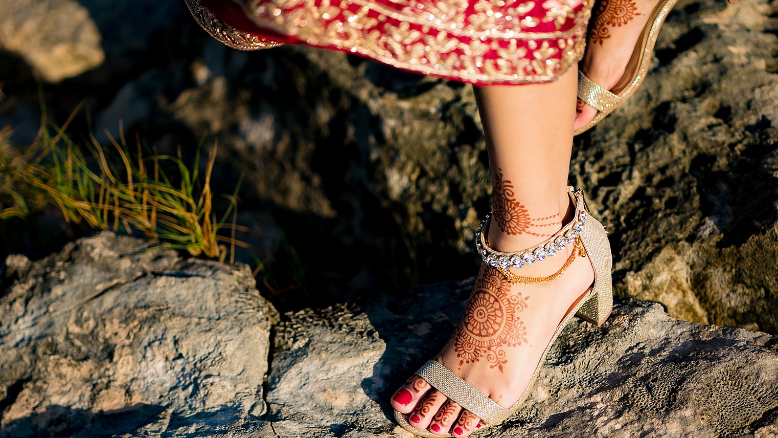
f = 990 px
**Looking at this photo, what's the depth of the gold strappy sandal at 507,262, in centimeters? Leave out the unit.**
64.3

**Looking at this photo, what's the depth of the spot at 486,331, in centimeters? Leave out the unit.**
64.7

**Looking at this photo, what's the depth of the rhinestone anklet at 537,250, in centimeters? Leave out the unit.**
63.9

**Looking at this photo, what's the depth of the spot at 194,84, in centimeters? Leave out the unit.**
107.8

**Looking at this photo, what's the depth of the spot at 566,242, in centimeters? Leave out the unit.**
64.9

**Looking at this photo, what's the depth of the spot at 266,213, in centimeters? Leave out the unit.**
100.8

